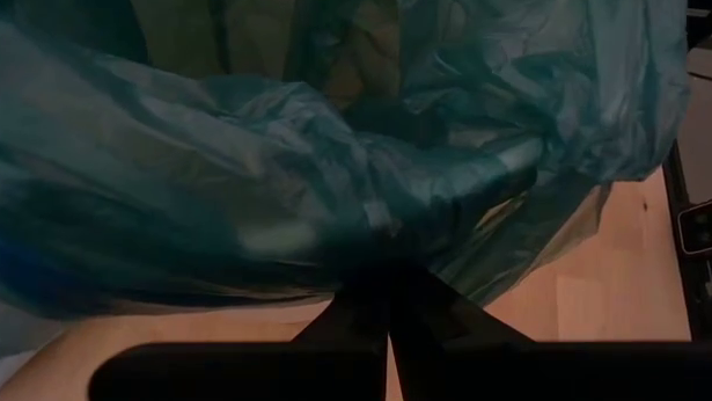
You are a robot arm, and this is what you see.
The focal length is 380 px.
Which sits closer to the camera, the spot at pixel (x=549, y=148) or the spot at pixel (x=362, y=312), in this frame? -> spot at pixel (x=362, y=312)
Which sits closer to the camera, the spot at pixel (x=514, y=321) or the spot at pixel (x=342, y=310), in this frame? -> spot at pixel (x=342, y=310)
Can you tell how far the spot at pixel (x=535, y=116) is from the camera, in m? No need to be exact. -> 0.09
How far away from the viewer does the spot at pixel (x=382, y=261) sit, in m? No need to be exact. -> 0.09
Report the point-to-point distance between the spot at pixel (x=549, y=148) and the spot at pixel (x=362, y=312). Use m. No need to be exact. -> 0.06
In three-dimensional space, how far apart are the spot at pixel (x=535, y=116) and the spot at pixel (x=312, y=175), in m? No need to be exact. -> 0.06
